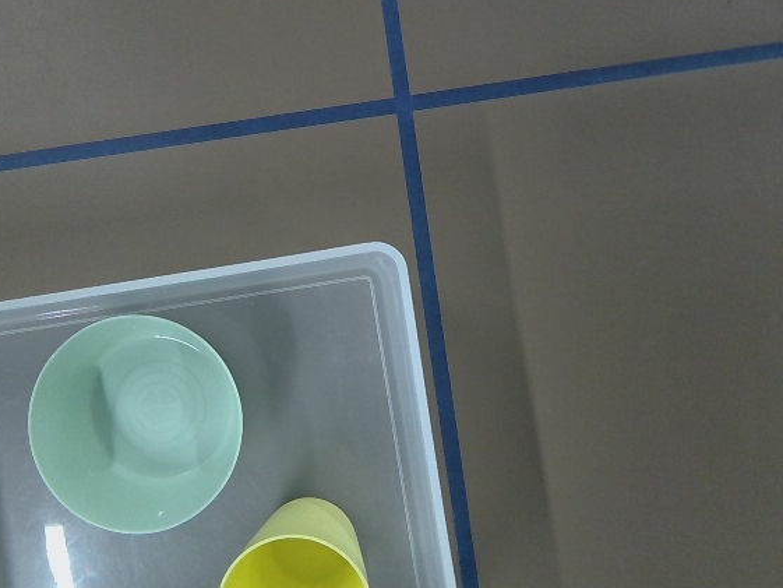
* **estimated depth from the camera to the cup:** 384 millimetres
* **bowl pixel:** column 134, row 422
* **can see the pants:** no
